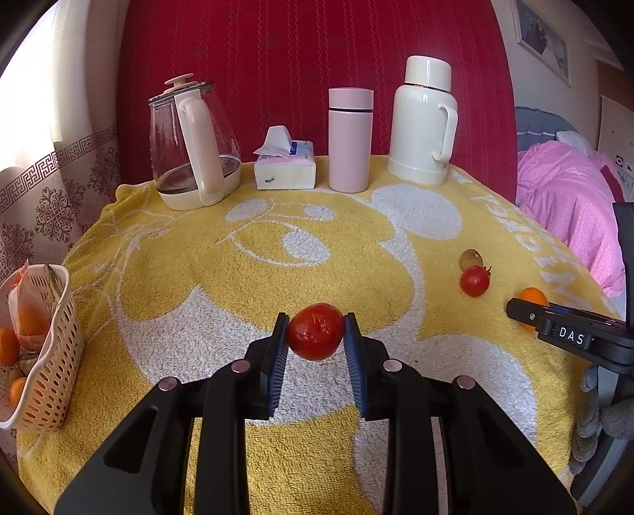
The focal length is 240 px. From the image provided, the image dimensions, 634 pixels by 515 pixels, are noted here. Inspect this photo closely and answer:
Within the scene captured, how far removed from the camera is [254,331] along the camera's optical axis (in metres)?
0.176

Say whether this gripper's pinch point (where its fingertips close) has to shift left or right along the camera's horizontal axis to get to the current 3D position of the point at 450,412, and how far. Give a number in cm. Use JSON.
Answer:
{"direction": "right", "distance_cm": 4.3}

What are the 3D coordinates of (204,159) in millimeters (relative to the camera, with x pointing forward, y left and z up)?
(255, 132, 120)

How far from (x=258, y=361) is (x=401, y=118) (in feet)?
1.444

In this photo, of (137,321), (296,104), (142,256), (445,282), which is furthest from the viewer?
(296,104)

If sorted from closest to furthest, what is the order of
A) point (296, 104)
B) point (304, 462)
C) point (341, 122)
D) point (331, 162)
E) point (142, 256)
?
point (304, 462) < point (142, 256) < point (341, 122) < point (331, 162) < point (296, 104)

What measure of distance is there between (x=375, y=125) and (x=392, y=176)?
0.463 m

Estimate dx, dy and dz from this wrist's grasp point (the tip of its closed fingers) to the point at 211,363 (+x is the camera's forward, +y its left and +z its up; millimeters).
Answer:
(21, 73, -39)

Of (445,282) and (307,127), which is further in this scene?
(307,127)

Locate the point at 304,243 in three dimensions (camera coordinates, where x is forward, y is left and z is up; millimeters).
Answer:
(254, 10, 17)

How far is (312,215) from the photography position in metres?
0.287

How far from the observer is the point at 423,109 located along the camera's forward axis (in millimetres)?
323

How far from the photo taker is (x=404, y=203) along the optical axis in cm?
32.4

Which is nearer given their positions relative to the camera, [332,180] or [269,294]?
[269,294]

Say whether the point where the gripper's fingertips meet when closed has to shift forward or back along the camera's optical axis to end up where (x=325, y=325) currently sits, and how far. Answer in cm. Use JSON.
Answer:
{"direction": "back", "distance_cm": 2.3}

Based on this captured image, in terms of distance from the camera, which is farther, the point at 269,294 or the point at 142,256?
the point at 142,256

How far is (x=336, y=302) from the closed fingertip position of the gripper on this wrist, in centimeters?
6.9

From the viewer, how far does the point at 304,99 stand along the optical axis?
676mm

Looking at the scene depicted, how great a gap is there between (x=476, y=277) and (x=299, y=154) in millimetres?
302

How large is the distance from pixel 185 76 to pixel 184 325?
0.347 metres

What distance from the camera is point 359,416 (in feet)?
0.411

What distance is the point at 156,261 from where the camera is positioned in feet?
0.758

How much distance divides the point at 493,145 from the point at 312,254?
110.0 centimetres

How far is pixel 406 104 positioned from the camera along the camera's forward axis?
338 mm

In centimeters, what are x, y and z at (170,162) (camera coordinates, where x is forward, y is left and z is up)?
(30.0, 21.5, 14.5)

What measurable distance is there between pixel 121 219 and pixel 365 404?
42.0 cm

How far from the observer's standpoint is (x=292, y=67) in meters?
0.619
